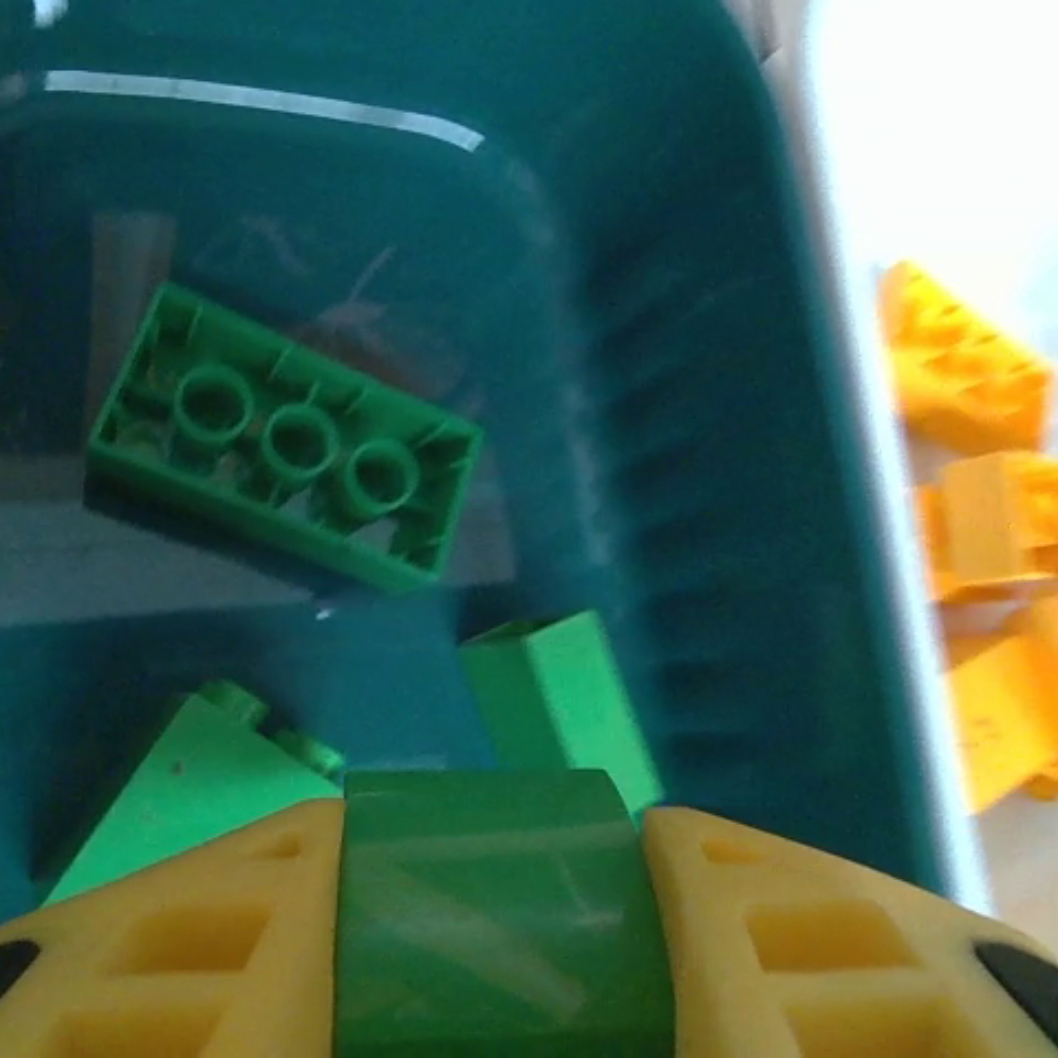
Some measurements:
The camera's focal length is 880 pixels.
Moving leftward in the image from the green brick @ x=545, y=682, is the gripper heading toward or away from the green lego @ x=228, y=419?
toward
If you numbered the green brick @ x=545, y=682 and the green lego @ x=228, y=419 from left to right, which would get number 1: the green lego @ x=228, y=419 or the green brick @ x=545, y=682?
the green lego
